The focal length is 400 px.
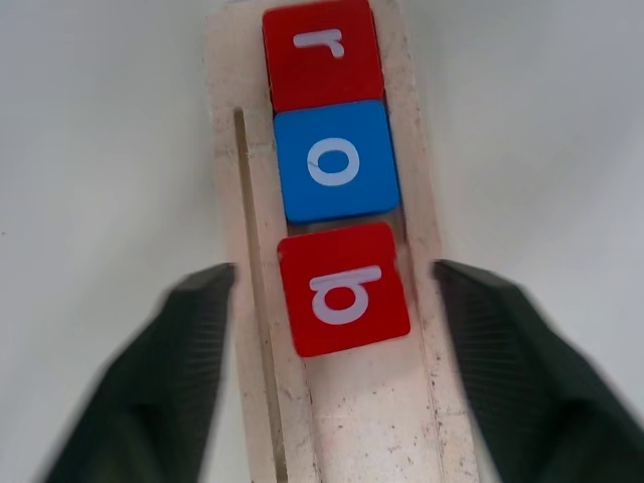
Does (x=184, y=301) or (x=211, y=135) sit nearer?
(x=184, y=301)

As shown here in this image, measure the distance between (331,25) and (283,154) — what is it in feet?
0.132

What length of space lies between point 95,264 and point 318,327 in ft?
0.251

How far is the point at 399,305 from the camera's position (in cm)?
10.1

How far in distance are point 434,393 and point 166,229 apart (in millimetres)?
93

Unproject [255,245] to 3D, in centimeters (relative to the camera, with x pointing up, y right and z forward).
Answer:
(-0.1, -1.7, 11.2)

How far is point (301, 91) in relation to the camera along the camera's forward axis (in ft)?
0.365

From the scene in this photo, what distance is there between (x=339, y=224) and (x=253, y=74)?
0.051 meters

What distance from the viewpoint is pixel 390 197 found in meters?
0.107

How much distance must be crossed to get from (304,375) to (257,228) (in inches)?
1.67

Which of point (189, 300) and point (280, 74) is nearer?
point (189, 300)

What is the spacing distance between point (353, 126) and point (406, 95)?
19 mm

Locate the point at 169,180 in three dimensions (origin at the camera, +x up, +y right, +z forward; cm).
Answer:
(1.9, -4.7, 12.7)

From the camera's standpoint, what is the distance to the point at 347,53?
0.366 ft

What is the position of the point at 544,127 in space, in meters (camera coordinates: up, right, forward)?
(0.034, 0.069, 0.118)

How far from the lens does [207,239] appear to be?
0.125 metres

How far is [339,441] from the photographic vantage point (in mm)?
106

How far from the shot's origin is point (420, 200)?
11.1cm

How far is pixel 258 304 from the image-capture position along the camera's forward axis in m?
0.110

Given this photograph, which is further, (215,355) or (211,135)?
(211,135)

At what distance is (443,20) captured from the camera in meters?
0.122
